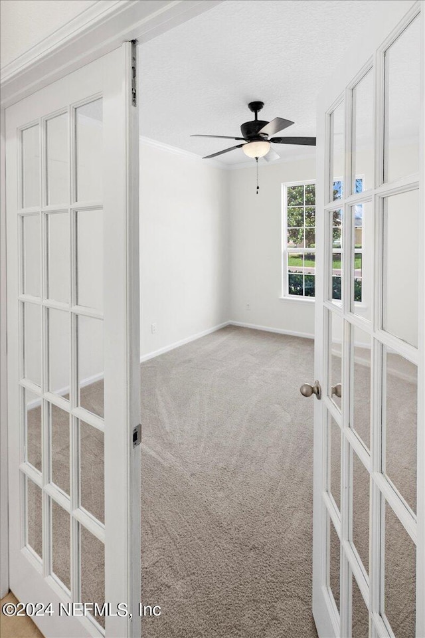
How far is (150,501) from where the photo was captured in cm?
224

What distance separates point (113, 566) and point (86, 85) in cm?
139

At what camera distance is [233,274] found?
6781 millimetres

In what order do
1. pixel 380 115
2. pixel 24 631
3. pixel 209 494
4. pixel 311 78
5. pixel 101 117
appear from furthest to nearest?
pixel 311 78 → pixel 209 494 → pixel 24 631 → pixel 101 117 → pixel 380 115

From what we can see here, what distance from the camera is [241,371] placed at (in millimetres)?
4562

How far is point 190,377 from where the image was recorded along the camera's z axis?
4.39 metres

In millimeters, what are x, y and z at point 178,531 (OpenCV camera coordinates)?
(-172, 1088, 2002)

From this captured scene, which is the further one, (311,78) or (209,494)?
(311,78)

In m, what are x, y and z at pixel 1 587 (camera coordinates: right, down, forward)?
(-0.91, 1.16, 1.69)

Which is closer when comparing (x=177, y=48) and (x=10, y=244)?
(x=10, y=244)

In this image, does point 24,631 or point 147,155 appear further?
point 147,155

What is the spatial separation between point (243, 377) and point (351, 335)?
3349 millimetres

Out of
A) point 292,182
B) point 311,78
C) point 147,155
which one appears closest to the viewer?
point 311,78

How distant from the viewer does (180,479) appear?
245 centimetres

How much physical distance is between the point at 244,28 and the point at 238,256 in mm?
4361

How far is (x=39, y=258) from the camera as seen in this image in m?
1.38

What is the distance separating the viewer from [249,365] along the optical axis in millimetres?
4750

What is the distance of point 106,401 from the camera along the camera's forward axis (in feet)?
3.70

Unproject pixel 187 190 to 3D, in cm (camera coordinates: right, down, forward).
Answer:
(-36, -185, 561)

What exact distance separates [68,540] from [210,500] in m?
1.03

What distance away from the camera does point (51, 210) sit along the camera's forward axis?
4.24ft

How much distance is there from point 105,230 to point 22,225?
59cm

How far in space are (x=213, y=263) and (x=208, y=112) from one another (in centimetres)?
274
